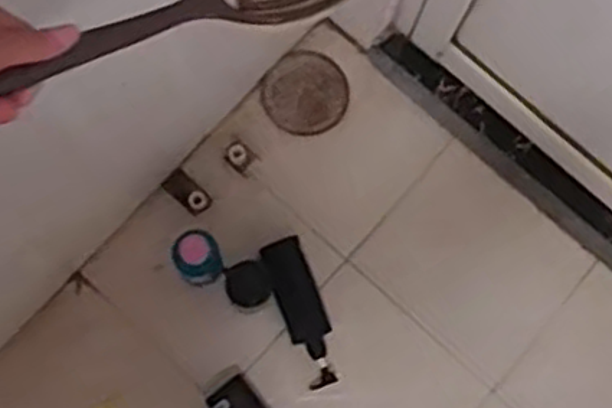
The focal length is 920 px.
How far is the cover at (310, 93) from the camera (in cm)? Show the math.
Edges: (259, 93), (350, 93)
Actual span: about 14.6 cm
Apparent span = 350 - 259 = 91 px
Depth = focal length * actual span / apparent span = 920 * 14.6 / 91 = 147.6 cm
